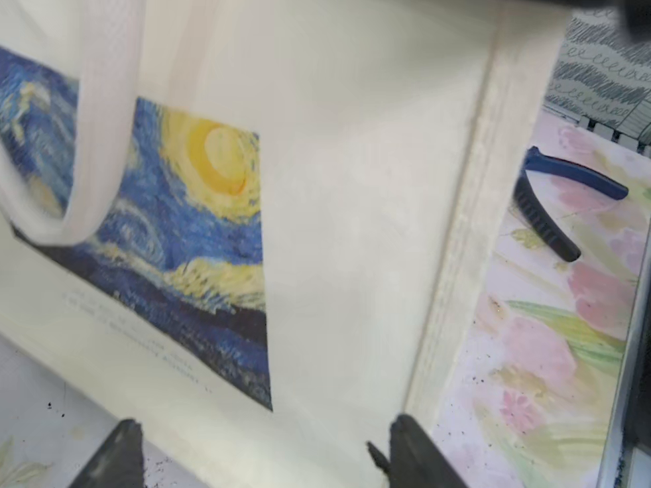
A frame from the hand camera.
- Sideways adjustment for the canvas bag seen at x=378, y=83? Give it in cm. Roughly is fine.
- Right 3 cm.
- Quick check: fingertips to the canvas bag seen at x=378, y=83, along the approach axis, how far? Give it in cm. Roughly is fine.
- 6 cm.
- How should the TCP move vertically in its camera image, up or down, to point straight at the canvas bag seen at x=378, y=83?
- Up.
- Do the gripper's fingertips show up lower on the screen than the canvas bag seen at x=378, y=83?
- Yes.
